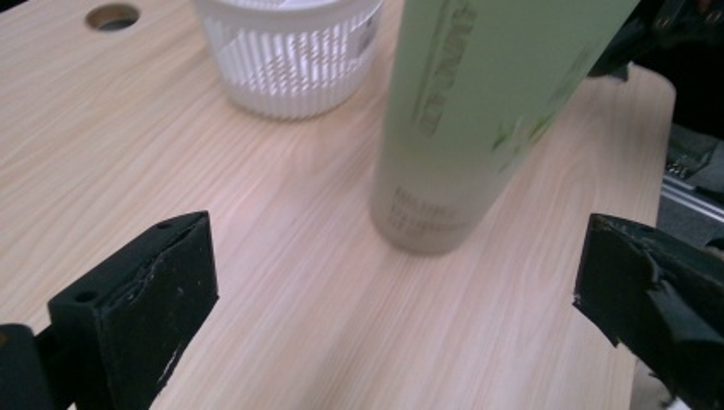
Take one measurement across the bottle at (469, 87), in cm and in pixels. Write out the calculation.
Actual size ≈ 7.4 cm
Edge pixels: (399, 37), (539, 138)
Size in the image = √((539 − 399)² + (138 − 37)²) = 173 px
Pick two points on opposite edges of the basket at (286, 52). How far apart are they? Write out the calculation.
Actual size ≈ 12.1 cm
Edge pixels: (216, 59), (371, 59)
Size in the image = 371 − 216 = 155 px
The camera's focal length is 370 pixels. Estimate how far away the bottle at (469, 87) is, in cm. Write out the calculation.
Distance from the camera = focal length × actual size / size in the image = 370 × 7.4 / 173 = 15.8 cm
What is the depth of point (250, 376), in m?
0.205
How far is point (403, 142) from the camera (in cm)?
18.2
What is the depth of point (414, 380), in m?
0.211
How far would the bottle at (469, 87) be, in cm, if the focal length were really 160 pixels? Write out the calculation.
Distance from the camera = focal length × actual size / size in the image = 160 × 7.4 / 173 = 6.8 cm
